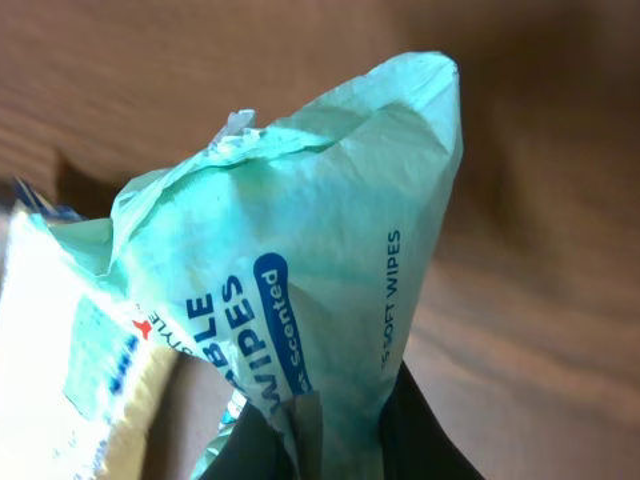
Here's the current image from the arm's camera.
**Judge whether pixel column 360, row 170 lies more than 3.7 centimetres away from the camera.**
yep

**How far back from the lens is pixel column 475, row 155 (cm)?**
around 19.1 centimetres

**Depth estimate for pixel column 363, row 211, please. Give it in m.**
around 0.074 metres

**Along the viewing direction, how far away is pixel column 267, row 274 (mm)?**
around 69 millimetres

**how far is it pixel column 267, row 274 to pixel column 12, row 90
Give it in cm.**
around 27.4 centimetres

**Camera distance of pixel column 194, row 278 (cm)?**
around 6.9 centimetres

